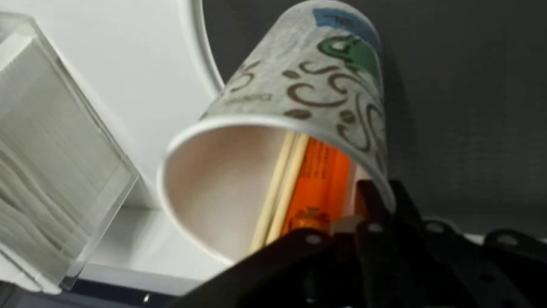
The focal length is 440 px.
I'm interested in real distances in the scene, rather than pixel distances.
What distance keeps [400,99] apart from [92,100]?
35.0 centimetres

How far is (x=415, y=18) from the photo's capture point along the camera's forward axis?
280 mm

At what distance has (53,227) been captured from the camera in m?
0.51

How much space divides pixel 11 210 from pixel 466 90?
44.0cm

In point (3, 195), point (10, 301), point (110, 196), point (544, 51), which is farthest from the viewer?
point (10, 301)

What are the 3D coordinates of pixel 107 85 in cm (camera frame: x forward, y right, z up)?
(47.7, -17.4, 7.2)

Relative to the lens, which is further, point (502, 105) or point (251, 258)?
point (502, 105)

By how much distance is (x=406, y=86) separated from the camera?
0.32 metres

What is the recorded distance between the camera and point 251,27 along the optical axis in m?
0.33

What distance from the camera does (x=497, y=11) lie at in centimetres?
25.8

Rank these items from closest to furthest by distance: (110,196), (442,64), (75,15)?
(442,64)
(75,15)
(110,196)

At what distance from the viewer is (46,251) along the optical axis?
50.4 cm

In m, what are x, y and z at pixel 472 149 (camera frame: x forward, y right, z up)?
(0.350, 0.162, 0.004)

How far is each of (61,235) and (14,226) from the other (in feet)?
0.21

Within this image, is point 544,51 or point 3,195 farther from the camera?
point 3,195

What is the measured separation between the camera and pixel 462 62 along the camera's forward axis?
293 mm

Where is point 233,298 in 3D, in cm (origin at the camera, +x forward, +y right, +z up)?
(9.6, -0.9, -3.2)

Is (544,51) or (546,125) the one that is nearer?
(544,51)

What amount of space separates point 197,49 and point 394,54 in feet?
0.51

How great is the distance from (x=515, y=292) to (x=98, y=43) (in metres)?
0.42

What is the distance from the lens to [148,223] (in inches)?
26.85

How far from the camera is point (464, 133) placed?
34.1 centimetres

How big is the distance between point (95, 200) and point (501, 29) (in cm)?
49.0
